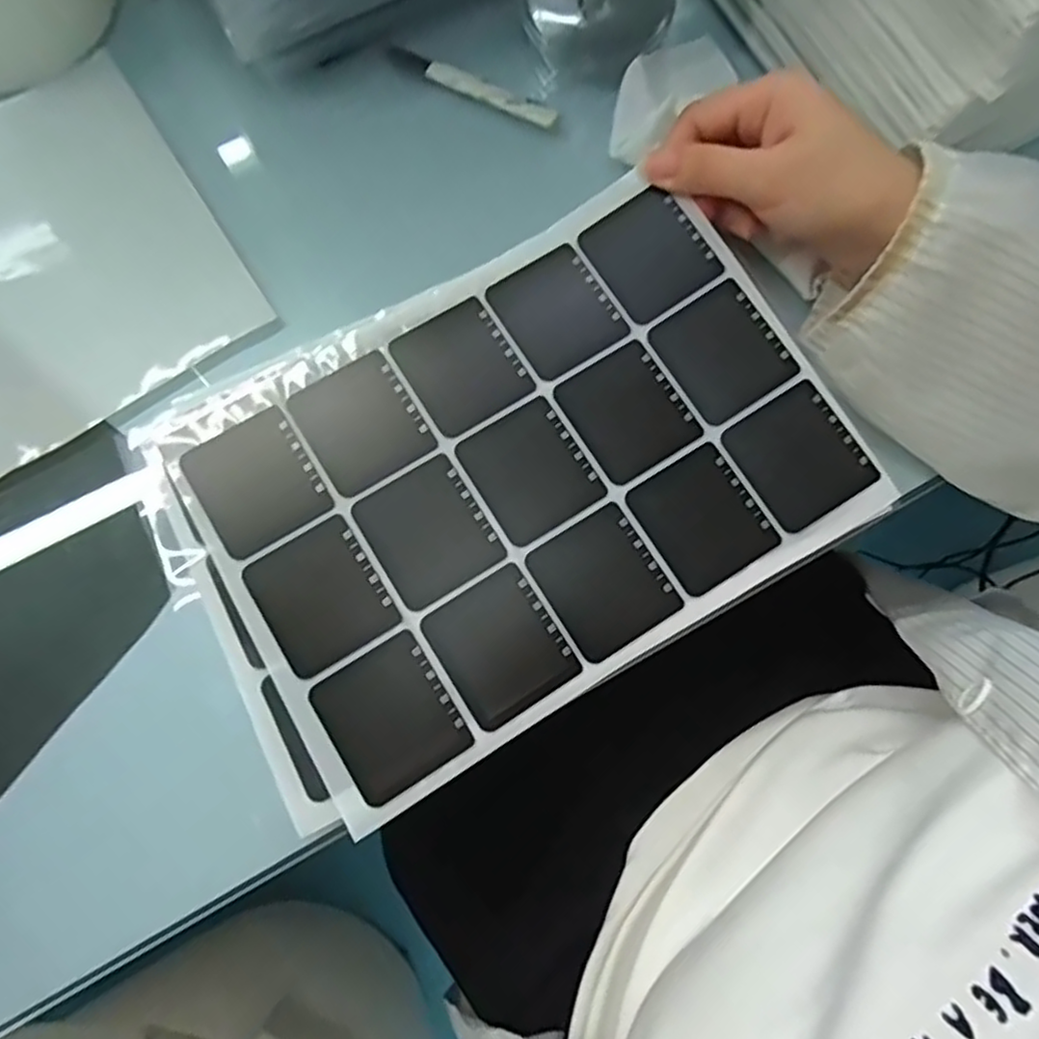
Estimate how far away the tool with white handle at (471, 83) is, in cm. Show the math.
Endpoints: (386, 51), (556, 123)
Physical size ~ 10.1 cm
Size in the image = sqrt((556 - 386)**2 + (123 - 51)**2) = 185 px
Focal length ~ 690 px
Distance = focal length * physical size / size in the image = 690 * 10.1 / 185 = 37.7 cm
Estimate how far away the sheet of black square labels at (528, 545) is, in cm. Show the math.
Endpoints: (230, 663), (780, 321)
Physical size ~ 28.7 cm
Size in the image = sqrt((780 - 230)**2 + (663 - 321)**2) = 648 px
Distance = focal length * physical size / size in the image = 690 * 28.7 / 648 = 30.6 cm
